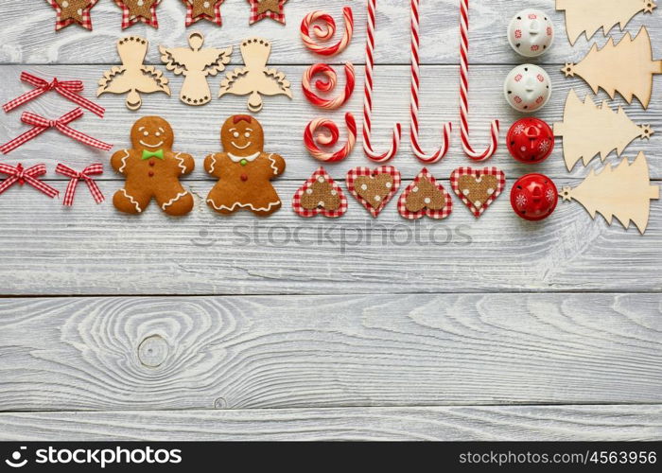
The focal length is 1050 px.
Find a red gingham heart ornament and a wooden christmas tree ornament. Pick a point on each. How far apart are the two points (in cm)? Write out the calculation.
Red gingham heart ornament: at (478, 187), depth ≈ 109.5 cm
Wooden christmas tree ornament: at (595, 131), depth ≈ 109.6 cm
Gap across the image ≈ 13.6 cm
Depth gap = 109.6 − 109.5 = 0.1 cm
Straight-line distance = √(gap across the image² + depth gap²) = √(13.6² + 0.1²) = 13.6 cm
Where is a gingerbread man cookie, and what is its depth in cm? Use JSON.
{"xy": [152, 170], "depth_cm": 108.8}
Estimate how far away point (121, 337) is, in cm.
110.1
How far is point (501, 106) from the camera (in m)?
1.099
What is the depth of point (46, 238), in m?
1.101
